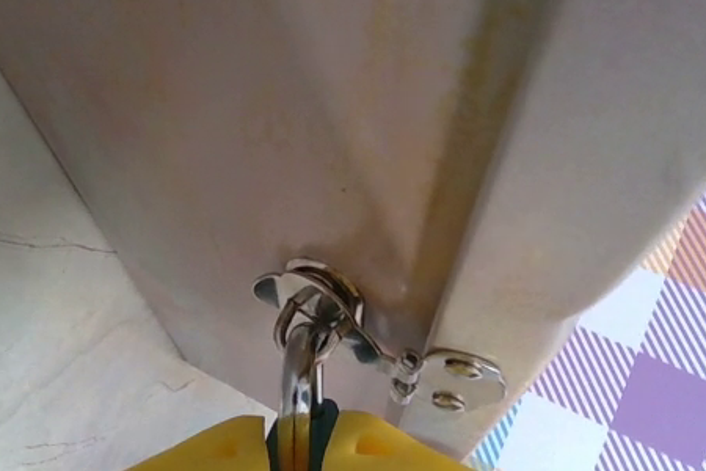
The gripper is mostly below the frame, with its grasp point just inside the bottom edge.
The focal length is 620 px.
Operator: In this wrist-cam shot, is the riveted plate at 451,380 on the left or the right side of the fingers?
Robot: right
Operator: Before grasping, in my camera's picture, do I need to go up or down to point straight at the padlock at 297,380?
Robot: up
